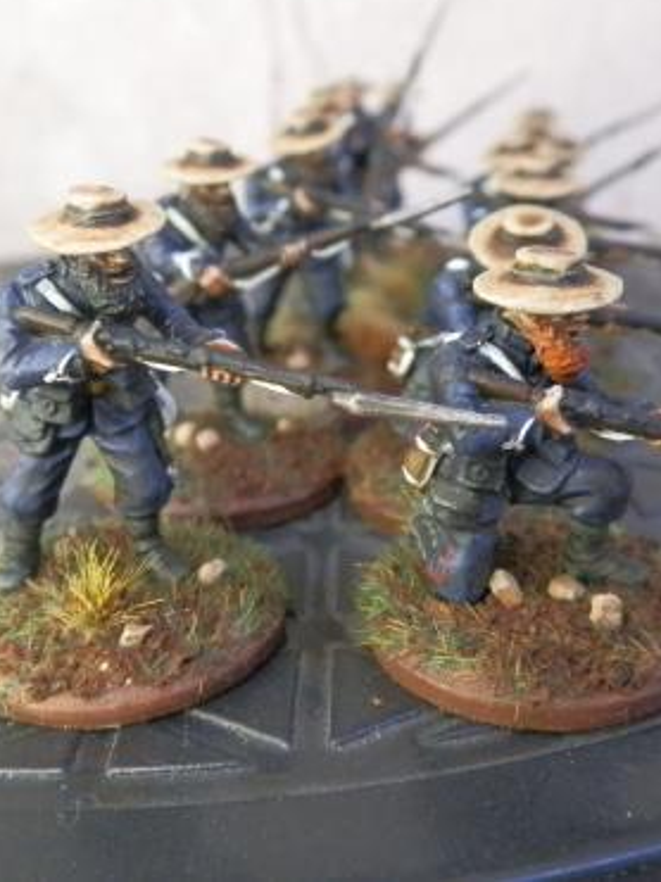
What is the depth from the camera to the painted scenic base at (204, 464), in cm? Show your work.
Opposite edges: (86, 460), (341, 480)
Real span parallel to the image plane: about 2.6 cm
Span in pixels = sqrt((341 - 86)^2 + (480 - 460)^2) = 256 px
Focal length: about 1030 px
Distance = focal length * real span / span in pixels = 1030 * 2.6 / 256 = 10.5 cm
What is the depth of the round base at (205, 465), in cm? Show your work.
Opposite edges: (87, 461), (341, 479)
Real span parallel to the image plane: about 2.6 cm
Span in pixels = sqrt((341 - 87)^2 + (479 - 461)^2) = 255 px
Distance = focal length * real span / span in pixels = 1030 * 2.6 / 255 = 10.5 cm
